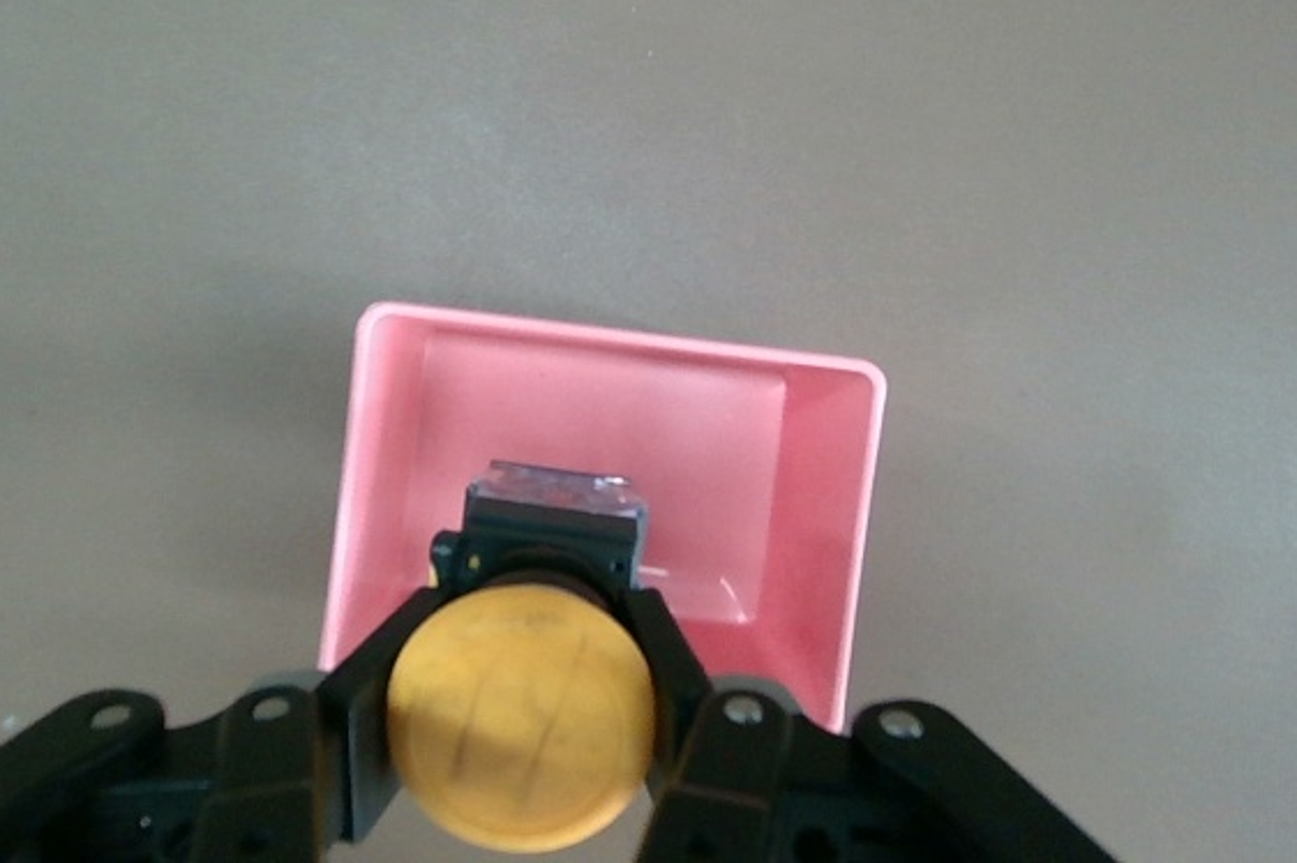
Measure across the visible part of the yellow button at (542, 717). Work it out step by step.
Actual span ≈ 3.7 cm
Opposite edges: (388, 717), (654, 717)
Span in the image = 654 - 388 = 266 px
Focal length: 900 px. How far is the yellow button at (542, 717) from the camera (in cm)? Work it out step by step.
Depth = focal length × actual span / span in the image = 900 × 3.7 / 266 = 12.5 cm
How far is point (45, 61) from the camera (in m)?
0.296
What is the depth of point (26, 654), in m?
0.299
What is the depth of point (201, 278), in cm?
30.0
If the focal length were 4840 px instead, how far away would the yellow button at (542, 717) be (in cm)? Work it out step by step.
Depth = focal length × actual span / span in the image = 4840 × 3.7 / 266 = 67.3 cm
